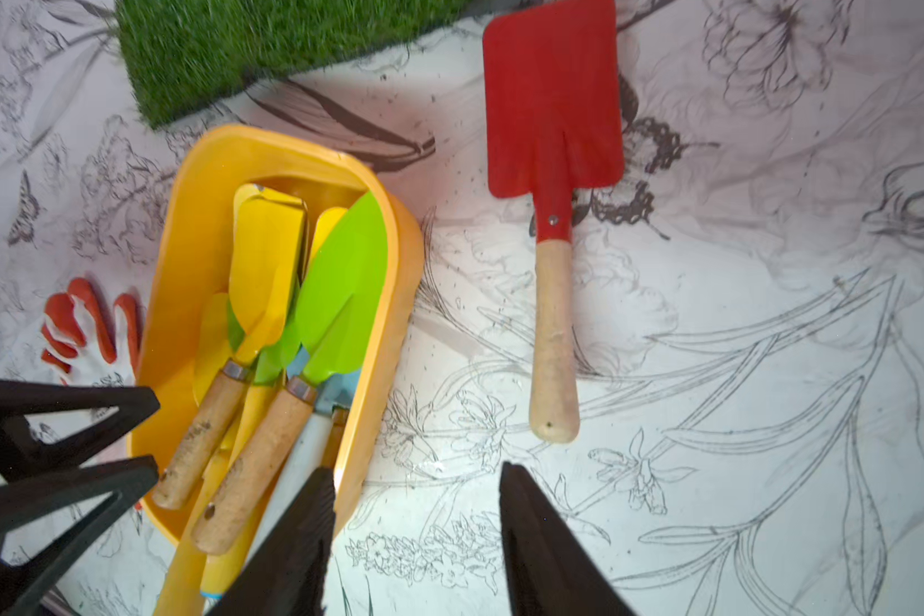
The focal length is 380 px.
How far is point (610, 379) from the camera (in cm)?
19.7
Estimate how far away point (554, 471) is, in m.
0.208
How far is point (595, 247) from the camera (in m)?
0.199
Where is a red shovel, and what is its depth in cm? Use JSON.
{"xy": [551, 103], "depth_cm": 19.6}
